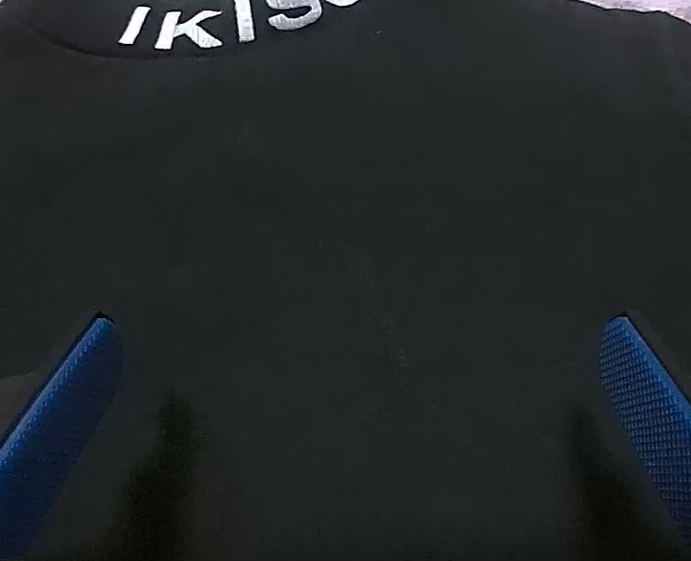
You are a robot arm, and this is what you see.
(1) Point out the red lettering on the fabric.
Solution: The lettering on the fabric is white, not red.
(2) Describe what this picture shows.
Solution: A black piece of fabric that looks like a garment with white lettering fills the view, with the two blue textured fingers of a gripper at the lower left and right.
(3) please estimate depth for the black sweatshirt at <357, 219>
Answer in a sentence.
Solution: From the viewpoint of this photo, the black sweatshirt at <357, 219> is 0.159 m away.
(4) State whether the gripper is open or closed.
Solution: Wide open
(5) Is point <51, 82> or point <310, 462> the nearer one? Answer in a sentence.
Solution: When point <51, 82> and point <310, 462> are compared by distance to the camera, the closer is point <310, 462>.
